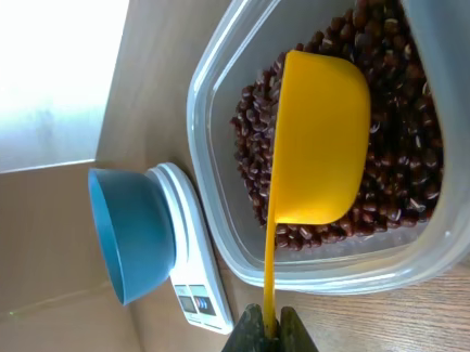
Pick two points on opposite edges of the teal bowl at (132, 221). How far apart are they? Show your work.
Actual span ≈ 14.0 cm
Edge pixels: (120, 172), (150, 290)
Apparent span = √((150 - 120)² + (290 - 172)²) = 122 px
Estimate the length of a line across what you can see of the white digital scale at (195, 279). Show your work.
Actual span ≈ 21.6 cm
Edge pixels: (163, 163), (209, 329)
Apparent span = √((209 - 163)² + (329 - 163)²) = 172 px
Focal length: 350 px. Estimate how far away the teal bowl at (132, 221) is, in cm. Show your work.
Depth = focal length · actual span / apparent span = 350 · 14.0 / 122 = 40.2 cm
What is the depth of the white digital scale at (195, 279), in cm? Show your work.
Depth = focal length · actual span / apparent span = 350 · 21.6 / 172 = 44.0 cm
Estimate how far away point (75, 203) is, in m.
1.138
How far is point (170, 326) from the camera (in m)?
0.690
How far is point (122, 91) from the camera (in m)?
0.666
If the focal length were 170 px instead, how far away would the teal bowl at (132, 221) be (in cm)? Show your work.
Depth = focal length · actual span / apparent span = 170 · 14.0 / 122 = 19.5 cm
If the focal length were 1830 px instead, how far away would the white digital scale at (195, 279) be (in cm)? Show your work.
Depth = focal length · actual span / apparent span = 1830 · 21.6 / 172 = 229.8 cm
